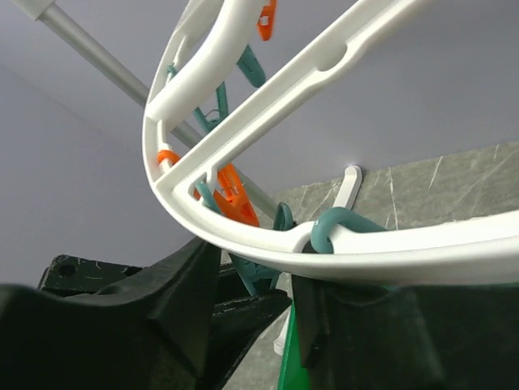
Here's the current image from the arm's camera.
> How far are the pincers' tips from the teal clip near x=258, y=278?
26 mm
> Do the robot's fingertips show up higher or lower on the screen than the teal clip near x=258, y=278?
higher
